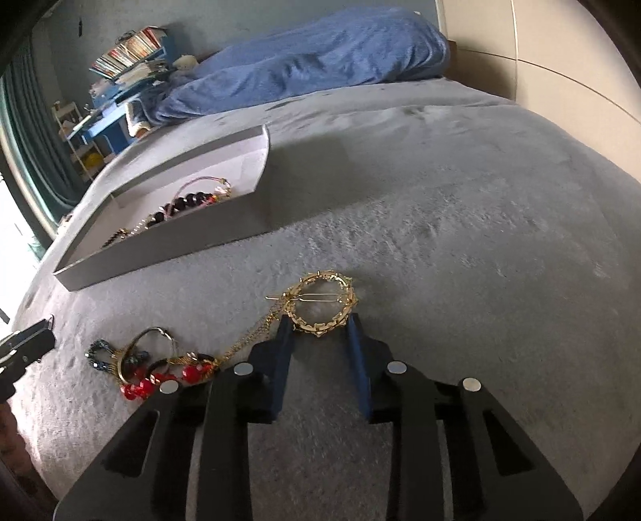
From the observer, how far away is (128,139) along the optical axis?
4.567ft

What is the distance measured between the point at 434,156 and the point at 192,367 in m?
0.28

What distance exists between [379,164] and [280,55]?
911 millimetres

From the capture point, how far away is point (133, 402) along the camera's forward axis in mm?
101

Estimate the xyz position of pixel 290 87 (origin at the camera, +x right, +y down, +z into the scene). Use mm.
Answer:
(-102, -661, 752)

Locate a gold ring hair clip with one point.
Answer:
[321,277]

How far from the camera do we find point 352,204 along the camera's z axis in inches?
7.43

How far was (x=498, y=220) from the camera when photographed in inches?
5.88

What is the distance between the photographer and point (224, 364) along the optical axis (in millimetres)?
115

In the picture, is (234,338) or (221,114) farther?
(221,114)

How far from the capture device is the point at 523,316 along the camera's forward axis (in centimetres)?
9.7

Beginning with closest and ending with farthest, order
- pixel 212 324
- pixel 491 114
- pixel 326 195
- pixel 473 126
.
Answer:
pixel 212 324 < pixel 326 195 < pixel 473 126 < pixel 491 114

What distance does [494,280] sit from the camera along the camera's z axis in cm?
11.7

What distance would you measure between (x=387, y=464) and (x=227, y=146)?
0.36 m

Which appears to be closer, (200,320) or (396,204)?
(200,320)

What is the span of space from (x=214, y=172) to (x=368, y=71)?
29.48 inches

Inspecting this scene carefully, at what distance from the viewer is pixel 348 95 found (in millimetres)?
526

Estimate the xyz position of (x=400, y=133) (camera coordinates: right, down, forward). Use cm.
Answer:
(11.1, -17.4, 28.5)
